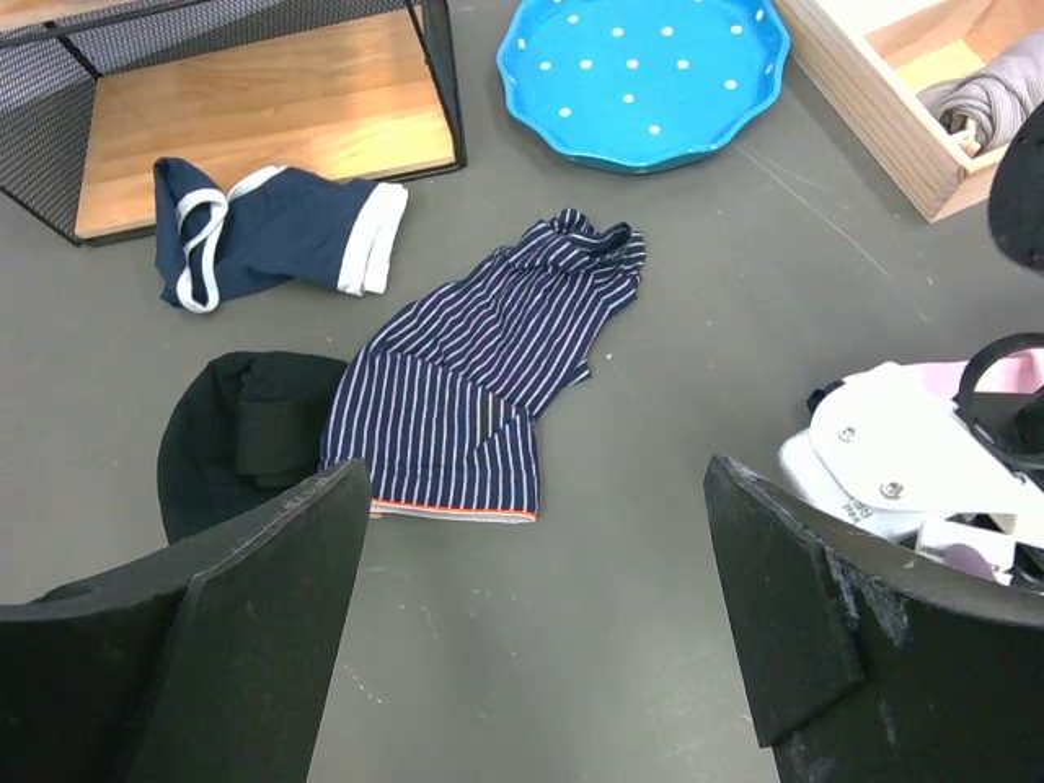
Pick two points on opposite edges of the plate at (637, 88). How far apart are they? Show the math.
Real span ≈ 18.4 cm
Edges: (504, 86), (780, 86)
Span in pixels = 780 − 504 = 276 px
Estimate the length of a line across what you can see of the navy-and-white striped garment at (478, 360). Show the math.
Real span ≈ 19.0 cm
Edges: (409, 513), (542, 220)
Span in pixels = √((542 − 409)² + (513 − 220)²) = 322 px
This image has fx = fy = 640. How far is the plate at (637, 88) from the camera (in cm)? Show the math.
Depth = focal length × real span / span in pixels = 640 × 18.4 / 276 = 42.7 cm
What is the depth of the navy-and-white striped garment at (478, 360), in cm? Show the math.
Depth = focal length × real span / span in pixels = 640 × 19.0 / 322 = 37.8 cm
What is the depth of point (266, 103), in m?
0.479
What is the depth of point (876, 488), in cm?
17.2
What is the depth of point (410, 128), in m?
0.453
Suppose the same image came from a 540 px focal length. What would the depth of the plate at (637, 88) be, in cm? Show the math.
Depth = focal length × real span / span in pixels = 540 × 18.4 / 276 = 36.0 cm
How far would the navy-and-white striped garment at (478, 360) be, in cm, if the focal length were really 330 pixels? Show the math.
Depth = focal length × real span / span in pixels = 330 × 19.0 / 322 = 19.5 cm
